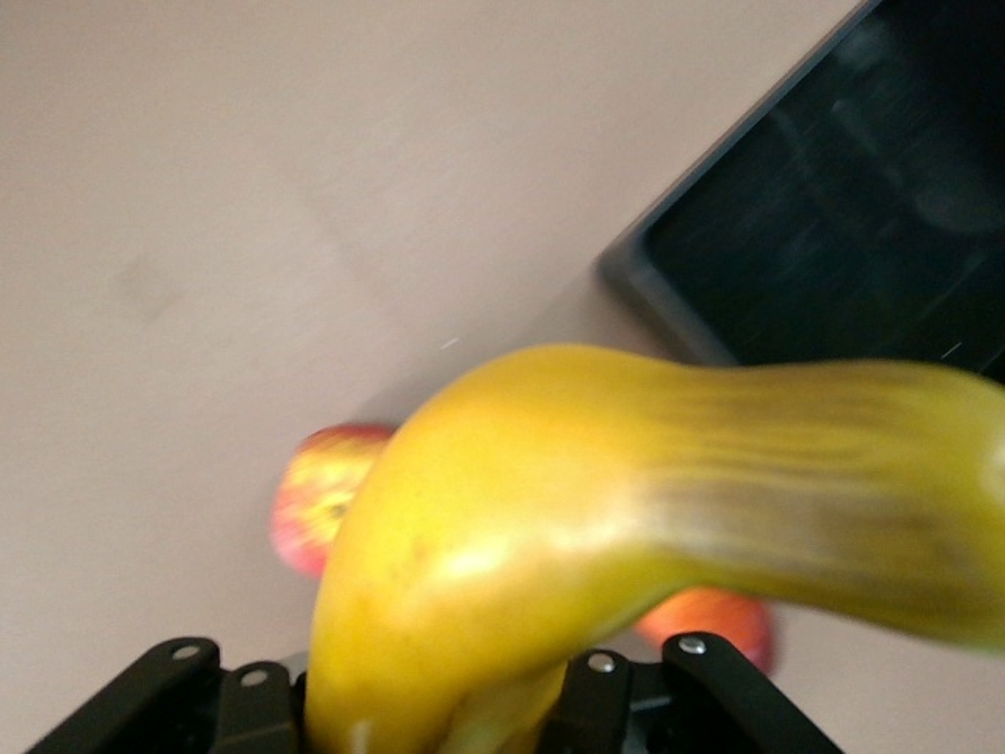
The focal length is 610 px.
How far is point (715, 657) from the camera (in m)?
0.116
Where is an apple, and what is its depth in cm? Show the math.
Location: (330, 464)
Opposite edges: (284, 559), (353, 424)
Size in pixels = √((353 − 284)² + (559 − 424)²) = 152 px
Actual size ≈ 7.0 cm
Distance = focal length × actual size ÷ size in pixels = 610 × 7.0 ÷ 152 = 28.1 cm
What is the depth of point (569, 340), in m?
0.343
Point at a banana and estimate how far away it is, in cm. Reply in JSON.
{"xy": [577, 483], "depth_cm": 9.4}
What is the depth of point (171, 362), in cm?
31.8
